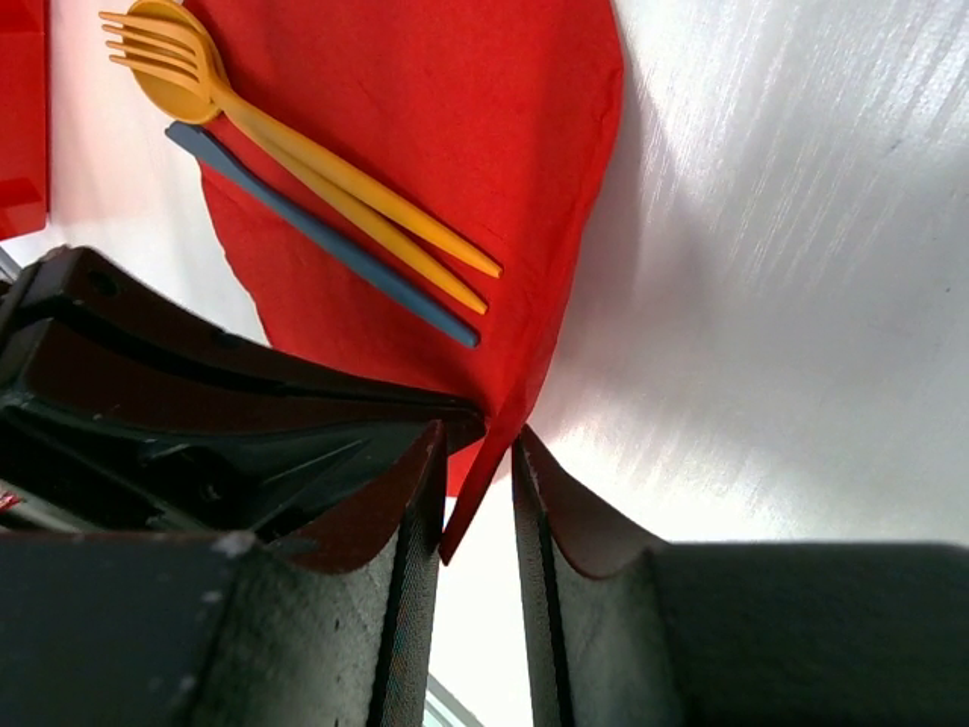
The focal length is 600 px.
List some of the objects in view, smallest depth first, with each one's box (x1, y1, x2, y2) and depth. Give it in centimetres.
- yellow spoon: [100, 0, 501, 277], 21.6 cm
- dark blue knife: [165, 121, 478, 347], 24.2 cm

